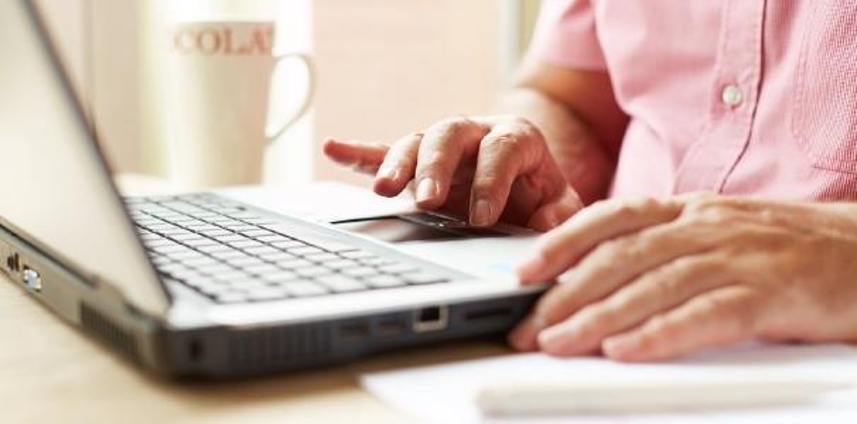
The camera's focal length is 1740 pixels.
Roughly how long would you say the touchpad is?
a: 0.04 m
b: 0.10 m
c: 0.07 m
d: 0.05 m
b
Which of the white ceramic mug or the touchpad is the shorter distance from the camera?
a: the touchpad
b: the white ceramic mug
a
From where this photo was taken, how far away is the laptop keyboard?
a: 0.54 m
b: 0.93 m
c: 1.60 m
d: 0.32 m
b
